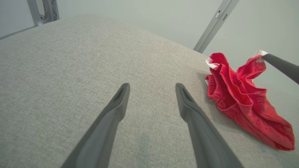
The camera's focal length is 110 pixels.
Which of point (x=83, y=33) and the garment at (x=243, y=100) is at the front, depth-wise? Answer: garment at (x=243, y=100)
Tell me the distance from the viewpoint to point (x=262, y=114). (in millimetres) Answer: 174
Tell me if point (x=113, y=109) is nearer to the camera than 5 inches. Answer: Yep.
